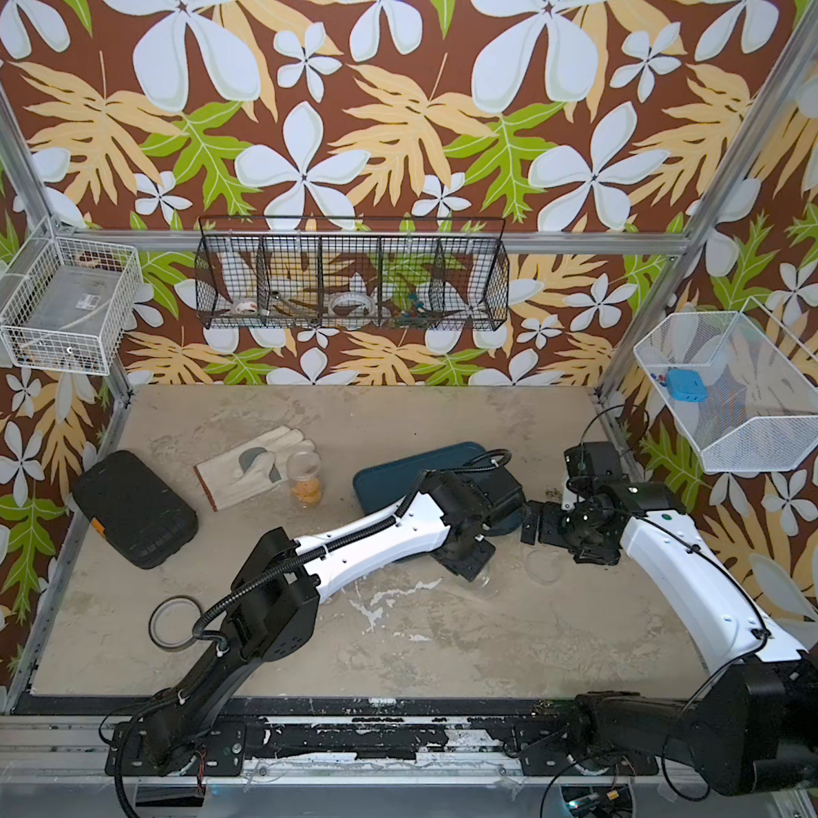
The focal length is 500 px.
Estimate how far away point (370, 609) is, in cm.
89.6
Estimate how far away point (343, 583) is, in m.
0.531
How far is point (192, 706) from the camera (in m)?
0.610
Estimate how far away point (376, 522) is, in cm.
56.3
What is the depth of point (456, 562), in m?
0.746
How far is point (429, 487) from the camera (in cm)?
61.7
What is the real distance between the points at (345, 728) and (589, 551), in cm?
45.6
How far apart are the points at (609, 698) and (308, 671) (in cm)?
44.4
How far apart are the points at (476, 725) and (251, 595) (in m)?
0.475
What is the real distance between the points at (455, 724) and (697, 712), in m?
0.410
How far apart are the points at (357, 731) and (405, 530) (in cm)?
40.8
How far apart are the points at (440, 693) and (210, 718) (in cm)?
37.6
